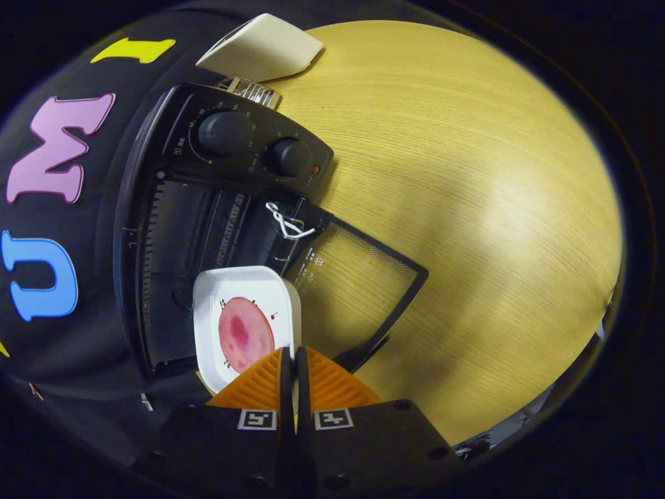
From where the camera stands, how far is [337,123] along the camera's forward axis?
25.1 cm

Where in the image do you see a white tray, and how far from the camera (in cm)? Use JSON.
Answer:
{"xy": [207, 305], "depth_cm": 21.2}

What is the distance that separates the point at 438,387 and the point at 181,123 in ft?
1.097

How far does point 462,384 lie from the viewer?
162 millimetres

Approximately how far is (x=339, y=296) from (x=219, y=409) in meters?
0.186

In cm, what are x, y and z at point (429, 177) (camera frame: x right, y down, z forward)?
(9.7, -8.0, 19.9)

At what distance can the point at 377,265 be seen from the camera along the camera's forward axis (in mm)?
215

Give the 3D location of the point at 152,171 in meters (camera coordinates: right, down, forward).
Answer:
(-0.107, -0.058, 0.099)

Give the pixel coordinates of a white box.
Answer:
(263,49)

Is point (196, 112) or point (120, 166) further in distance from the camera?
point (120, 166)

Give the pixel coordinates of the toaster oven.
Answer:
[172,263]

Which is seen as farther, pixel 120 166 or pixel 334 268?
pixel 120 166

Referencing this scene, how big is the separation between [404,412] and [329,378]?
0.171 feet

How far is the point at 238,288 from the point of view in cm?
19.4

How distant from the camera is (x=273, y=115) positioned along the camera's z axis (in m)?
0.138

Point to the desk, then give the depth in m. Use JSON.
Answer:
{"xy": [471, 207], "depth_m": 0.178}

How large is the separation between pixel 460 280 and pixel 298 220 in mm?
161

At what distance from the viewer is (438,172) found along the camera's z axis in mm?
193

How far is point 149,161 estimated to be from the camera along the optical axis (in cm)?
9.4

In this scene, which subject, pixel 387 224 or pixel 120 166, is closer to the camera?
pixel 387 224

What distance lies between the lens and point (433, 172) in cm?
19.6
